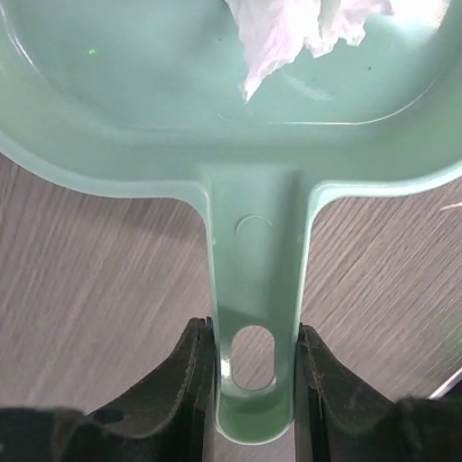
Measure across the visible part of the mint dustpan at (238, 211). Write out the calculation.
Physical span ≈ 11.3 cm
Edges: (238, 40), (238, 440)
Span in pixels = 440 - 40 = 400 px
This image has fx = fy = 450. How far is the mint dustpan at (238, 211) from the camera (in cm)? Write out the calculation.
Depth = focal length * physical span / span in pixels = 450 * 11.3 / 400 = 12.7 cm
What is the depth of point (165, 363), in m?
0.105
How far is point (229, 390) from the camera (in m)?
0.132
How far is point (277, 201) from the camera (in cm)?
11.2
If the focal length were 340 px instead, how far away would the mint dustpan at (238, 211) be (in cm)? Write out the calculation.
Depth = focal length * physical span / span in pixels = 340 * 11.3 / 400 = 9.6 cm
